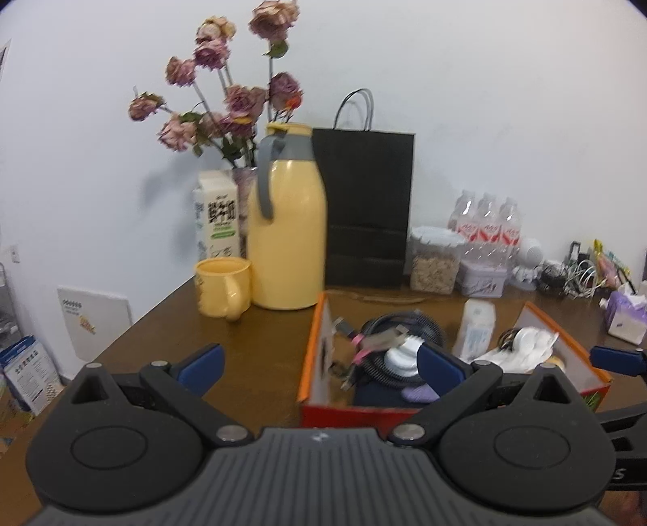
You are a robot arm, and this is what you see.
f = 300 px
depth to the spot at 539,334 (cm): 28
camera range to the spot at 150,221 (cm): 74
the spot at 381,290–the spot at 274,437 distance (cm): 57
